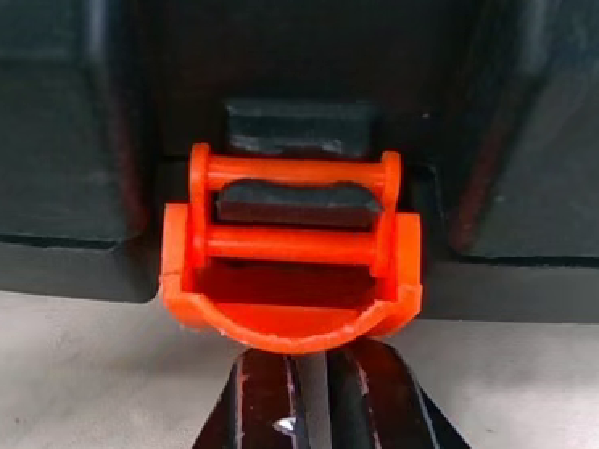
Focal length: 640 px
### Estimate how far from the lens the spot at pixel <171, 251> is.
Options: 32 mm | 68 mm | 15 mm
68 mm

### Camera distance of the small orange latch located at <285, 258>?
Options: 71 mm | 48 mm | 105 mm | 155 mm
71 mm

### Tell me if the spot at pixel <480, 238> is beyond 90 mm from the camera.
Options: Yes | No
No

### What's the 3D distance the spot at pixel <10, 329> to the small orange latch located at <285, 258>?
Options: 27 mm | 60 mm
60 mm

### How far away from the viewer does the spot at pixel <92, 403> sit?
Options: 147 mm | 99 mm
99 mm

